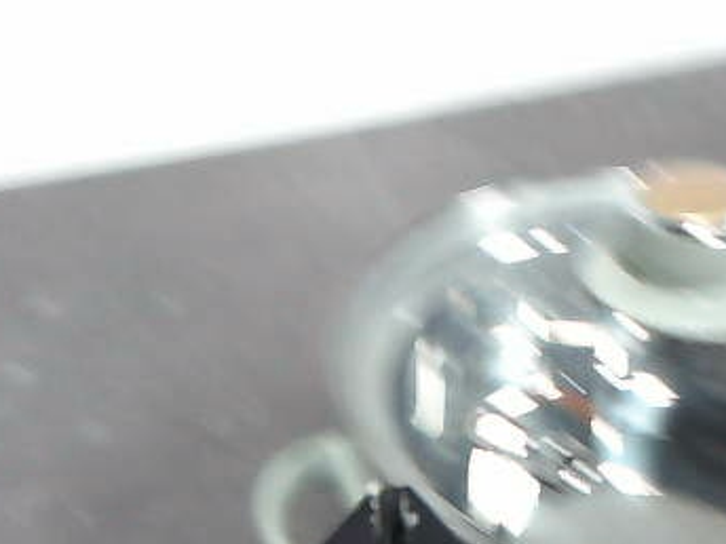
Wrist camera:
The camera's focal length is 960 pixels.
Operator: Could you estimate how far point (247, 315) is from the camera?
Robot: roughly 60.3 centimeters
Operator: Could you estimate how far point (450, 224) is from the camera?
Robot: roughly 40.5 centimeters
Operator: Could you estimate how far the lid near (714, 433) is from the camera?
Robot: roughly 41.6 centimeters
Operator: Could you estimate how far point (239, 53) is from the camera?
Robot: roughly 80.3 centimeters
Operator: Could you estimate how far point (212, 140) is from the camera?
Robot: roughly 82.4 centimeters
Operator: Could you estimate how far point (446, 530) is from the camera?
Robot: roughly 11.1 centimeters
